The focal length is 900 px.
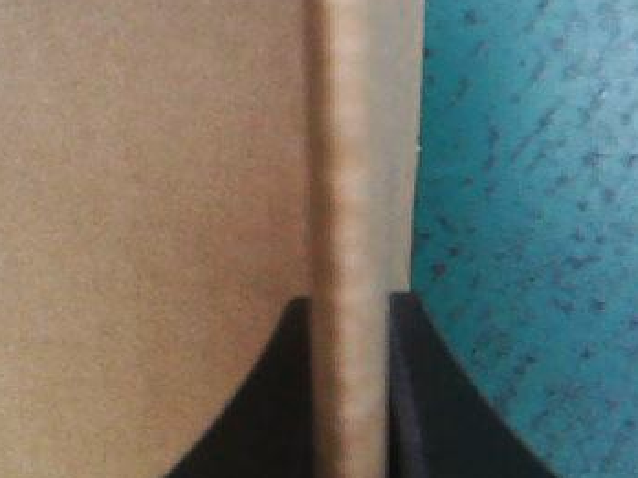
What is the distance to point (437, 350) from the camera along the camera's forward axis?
0.104 meters

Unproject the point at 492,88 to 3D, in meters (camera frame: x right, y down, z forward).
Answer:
(0.046, -0.040, 0.237)

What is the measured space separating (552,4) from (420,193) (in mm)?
61

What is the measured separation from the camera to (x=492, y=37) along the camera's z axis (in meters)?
0.237

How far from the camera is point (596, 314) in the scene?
231mm

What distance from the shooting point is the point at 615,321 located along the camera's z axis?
23.0cm

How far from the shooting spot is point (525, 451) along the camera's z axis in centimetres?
8.3

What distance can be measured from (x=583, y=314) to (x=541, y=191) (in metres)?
0.032

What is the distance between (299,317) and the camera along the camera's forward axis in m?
0.113

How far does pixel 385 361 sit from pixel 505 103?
0.150 meters

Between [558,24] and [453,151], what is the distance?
1.70 inches

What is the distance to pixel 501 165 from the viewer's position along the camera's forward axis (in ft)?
0.778

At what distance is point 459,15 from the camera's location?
23.9 cm

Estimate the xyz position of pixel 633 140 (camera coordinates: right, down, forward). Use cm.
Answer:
(8.0, -2.5, 22.8)

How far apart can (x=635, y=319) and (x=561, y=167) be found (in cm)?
4.1

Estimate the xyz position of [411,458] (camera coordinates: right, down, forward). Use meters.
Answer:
(0.008, 0.019, 0.084)

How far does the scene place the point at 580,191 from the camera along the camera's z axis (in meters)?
0.231
